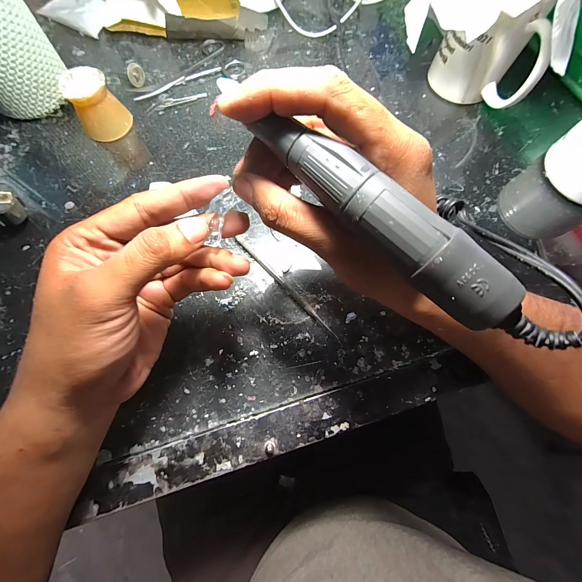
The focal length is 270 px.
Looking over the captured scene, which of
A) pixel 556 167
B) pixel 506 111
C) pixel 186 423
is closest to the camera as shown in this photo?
pixel 186 423

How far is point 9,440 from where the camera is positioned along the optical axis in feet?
0.438

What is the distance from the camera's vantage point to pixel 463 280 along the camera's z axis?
10.4 cm

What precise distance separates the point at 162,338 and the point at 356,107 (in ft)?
0.575

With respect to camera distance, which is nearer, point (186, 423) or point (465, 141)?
point (186, 423)

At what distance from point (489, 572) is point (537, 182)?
0.363 metres

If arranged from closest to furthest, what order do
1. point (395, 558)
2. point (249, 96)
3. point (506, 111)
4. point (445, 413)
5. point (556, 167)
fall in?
1. point (249, 96)
2. point (395, 558)
3. point (556, 167)
4. point (506, 111)
5. point (445, 413)

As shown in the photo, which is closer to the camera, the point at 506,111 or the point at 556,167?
the point at 556,167

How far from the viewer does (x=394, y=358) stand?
0.792 feet

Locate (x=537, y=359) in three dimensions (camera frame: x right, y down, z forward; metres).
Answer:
(0.156, 0.043, 0.174)

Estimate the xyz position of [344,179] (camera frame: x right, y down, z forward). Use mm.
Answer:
(22, -46, 114)

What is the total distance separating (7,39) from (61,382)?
1.075ft

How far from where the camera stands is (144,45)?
1.145ft

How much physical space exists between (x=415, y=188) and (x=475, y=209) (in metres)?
0.215

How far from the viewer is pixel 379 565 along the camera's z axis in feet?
0.829

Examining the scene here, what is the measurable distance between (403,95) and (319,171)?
0.310 metres

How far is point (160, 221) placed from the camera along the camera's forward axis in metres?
0.159

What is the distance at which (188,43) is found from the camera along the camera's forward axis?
1.153 feet

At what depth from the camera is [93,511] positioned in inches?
7.94

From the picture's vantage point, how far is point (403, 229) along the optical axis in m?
0.109

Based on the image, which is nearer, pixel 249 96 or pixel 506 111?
pixel 249 96

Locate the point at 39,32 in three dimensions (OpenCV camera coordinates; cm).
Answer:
(-25.4, -26.0, 27.7)

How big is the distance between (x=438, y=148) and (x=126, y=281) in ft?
1.132
